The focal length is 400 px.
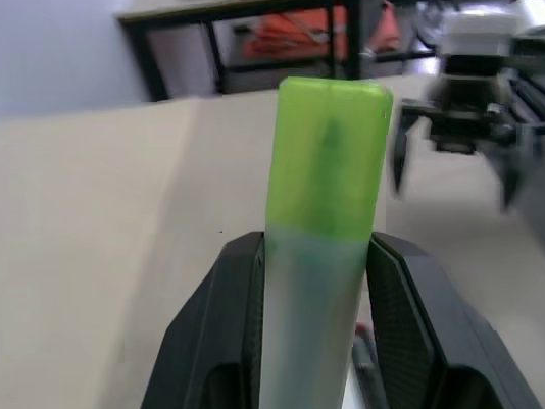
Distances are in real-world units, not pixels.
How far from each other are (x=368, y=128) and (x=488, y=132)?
26.9 centimetres

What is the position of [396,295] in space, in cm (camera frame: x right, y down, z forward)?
(2.3, 1.7, 7.3)

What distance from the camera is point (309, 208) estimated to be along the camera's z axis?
9.0 cm

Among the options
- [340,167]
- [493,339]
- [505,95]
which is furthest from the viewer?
[505,95]

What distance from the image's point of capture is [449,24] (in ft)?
0.988

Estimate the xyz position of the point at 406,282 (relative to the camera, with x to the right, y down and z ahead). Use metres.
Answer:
(0.024, 0.014, 0.071)

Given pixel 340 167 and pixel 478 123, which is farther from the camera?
pixel 478 123

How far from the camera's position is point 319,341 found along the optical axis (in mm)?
97

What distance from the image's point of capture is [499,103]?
11.83 inches

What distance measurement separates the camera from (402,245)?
0.279ft

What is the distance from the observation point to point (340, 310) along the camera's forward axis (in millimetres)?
94

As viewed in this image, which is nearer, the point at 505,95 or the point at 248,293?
the point at 248,293

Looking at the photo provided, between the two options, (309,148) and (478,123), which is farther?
(478,123)

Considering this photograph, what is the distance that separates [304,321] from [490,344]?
0.045 metres

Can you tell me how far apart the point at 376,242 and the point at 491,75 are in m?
0.277

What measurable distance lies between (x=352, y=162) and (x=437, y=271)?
30 millimetres

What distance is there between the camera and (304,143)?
89 mm

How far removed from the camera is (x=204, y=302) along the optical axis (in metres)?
0.068

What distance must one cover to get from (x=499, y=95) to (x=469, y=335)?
297 millimetres

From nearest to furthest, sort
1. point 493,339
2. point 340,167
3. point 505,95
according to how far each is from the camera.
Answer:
point 493,339, point 340,167, point 505,95

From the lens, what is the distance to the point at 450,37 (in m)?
0.302

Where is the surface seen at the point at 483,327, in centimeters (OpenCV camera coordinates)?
(3.3, 1.9, 6.1)
